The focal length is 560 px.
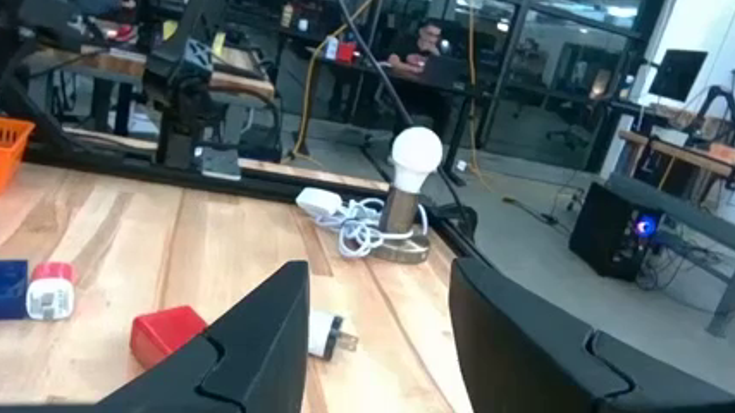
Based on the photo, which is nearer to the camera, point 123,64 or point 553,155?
point 123,64

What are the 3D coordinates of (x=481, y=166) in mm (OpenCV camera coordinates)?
(908, -326, 4573)

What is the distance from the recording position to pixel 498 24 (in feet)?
13.437

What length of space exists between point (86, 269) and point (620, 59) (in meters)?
4.784

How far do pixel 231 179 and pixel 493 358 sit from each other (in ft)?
2.248

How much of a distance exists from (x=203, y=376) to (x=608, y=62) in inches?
196.23

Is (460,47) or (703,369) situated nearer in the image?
(703,369)

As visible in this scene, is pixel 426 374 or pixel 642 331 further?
pixel 642 331

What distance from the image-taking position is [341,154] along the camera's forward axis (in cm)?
410.8

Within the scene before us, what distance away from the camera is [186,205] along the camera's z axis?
66.9 cm

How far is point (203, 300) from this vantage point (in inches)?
18.81

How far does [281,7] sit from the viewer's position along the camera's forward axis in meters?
3.732

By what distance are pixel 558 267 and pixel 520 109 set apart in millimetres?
1807

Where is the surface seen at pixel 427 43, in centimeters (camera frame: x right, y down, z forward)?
(41.7, -113.8, 394.6)

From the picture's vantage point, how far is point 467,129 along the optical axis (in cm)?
444.2

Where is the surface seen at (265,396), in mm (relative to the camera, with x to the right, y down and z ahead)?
(-12, 23, 68)

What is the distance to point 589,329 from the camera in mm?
78

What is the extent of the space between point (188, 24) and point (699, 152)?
8.930 feet

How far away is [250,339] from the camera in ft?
0.238

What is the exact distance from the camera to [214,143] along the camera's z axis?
2.612 ft

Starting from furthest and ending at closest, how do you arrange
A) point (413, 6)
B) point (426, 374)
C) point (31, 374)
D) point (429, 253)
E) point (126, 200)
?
1. point (413, 6)
2. point (429, 253)
3. point (126, 200)
4. point (426, 374)
5. point (31, 374)

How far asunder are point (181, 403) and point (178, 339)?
0.343 meters

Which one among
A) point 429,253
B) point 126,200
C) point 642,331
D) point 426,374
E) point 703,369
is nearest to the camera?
point 426,374
